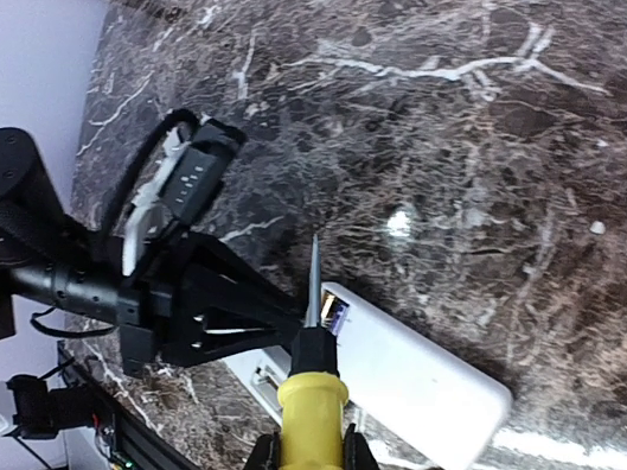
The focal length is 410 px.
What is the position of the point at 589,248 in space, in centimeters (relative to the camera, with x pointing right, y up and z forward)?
(13.0, -0.6, 16.1)

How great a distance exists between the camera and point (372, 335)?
21.3 cm

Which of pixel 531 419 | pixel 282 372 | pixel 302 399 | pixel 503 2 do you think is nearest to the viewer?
pixel 302 399

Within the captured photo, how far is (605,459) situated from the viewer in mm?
140

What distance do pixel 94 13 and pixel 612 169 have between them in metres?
0.902

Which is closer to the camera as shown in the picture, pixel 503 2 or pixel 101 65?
pixel 503 2

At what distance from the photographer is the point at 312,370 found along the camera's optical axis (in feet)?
0.325

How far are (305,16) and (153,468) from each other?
492 millimetres

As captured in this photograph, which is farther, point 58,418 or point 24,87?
point 24,87

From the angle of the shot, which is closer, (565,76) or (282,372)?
(565,76)

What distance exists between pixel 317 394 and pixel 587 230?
0.496 ft

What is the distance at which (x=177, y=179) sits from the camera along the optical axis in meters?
0.194

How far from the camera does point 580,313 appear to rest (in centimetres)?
16.1

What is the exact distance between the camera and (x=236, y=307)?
0.736 feet

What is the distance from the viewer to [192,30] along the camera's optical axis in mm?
403

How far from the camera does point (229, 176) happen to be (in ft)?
1.087

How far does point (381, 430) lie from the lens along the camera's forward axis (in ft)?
0.733

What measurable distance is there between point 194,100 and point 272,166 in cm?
14.5

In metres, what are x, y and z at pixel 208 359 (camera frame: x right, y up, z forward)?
(-0.065, -0.076, 0.237)

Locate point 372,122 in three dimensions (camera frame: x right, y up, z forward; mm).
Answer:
(37, 70, 245)

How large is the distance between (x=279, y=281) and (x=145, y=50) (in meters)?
0.403

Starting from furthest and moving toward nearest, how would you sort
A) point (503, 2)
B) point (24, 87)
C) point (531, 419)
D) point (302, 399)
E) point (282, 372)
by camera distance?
point (24, 87) → point (282, 372) → point (503, 2) → point (531, 419) → point (302, 399)

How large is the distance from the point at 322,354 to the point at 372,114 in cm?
18.1
